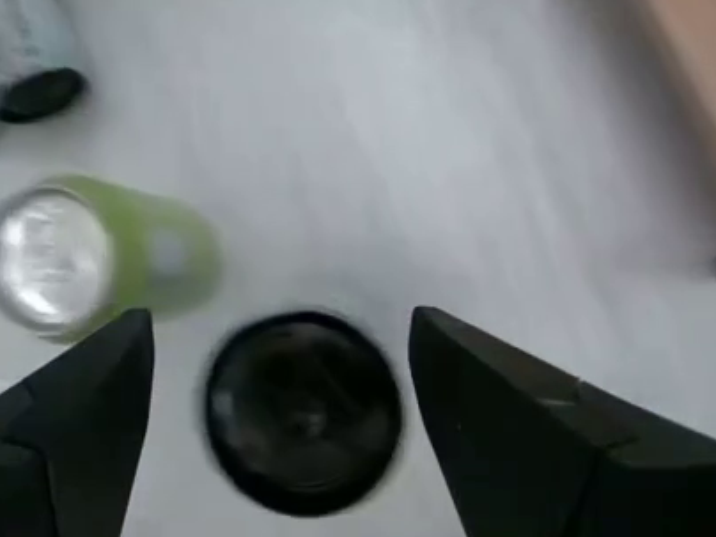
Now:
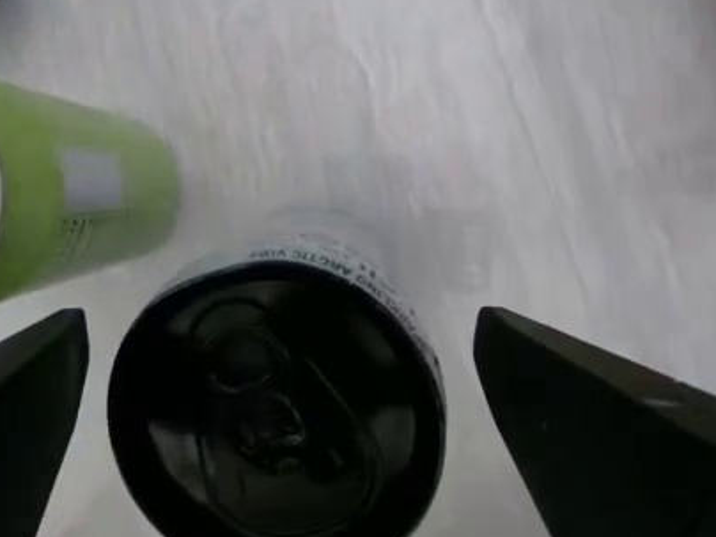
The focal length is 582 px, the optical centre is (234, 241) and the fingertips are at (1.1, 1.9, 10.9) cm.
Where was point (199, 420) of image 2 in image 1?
[261, 412]
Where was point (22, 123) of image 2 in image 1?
[124, 214]
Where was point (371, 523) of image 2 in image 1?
[351, 485]
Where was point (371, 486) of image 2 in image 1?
[357, 459]
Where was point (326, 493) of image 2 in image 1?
[331, 460]
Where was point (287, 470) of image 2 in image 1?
[310, 441]
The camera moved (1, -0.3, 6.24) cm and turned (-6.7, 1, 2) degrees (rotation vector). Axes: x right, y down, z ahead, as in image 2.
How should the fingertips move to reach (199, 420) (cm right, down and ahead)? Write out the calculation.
Same point in image 1: (261, 412)
Lens distortion: small
Without the rotation = (261, 412) rotated by (6.7, -1, -2) degrees = (255, 339)
Parallax in y = 339 − 420 = -81 px
Pixels from centre = 339 − 241 = 98 px
Depth = (focal length × move down − pixels from centre × move ahead) / parallax = (582 × (-0.3) − 98 × 6.24) / (-81) = (-174.6 − 611.52) / (-81) = -786.12 / (-81) = 9.7 cm
Right of the camera = (x − centre x) × depth / focal length = (199 − 234) × 9.7 / 582 = -0.6 cm
Down from the camera = (y − centre y) × depth / focal length = (420 − 241) × 9.7 / 582 = 3.0 cm
From the fingertips = (right, down, depth) − fingertips = (-0.6, 3.0, 9.7) − (1.1, 1.9, 10.9) = (-1.7, 1.1, -1.2) cm
Between the fingers? yes
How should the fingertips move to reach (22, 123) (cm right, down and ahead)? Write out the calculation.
Same point in image 1: (124, 214)
Lens distortion: small
Without the rotation = (124, 214) rotated by (6.7, -1, -2) degrees = (110, 149)
Parallax in x = 110 − 22 = 88 px
Pixels from centre = 110 − 234 = -124 px
Depth = (focal length × move right − pixels from centre × move ahead) / parallax = (582 × 1 − (-124) × 6.24) / 88 = (582 − (-773.76)) / 88 = 1355.76 / 88 = 15.4 cm
Right of the camera = (x − centre x) × depth / focal length = (22 − 234) × 15.4 / 582 = -5.6 cm
Down from the camera = (y − centre y) × depth / focal length = (123 − 241) × 15.4 / 582 = -3.1 cm
From the fingertips = (right, down, depth) − fingertips = (-5.6, -3.1, 15.4) − (1.1, 1.9, 10.9) = (-6.7, -5.0, 4.5) cm
Between the fingers? no
